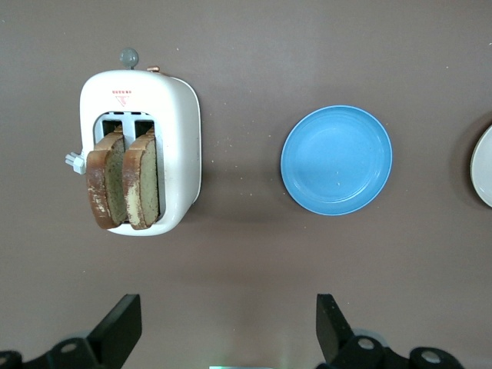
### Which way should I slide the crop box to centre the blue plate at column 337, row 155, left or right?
right

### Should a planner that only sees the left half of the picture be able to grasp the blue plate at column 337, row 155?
no

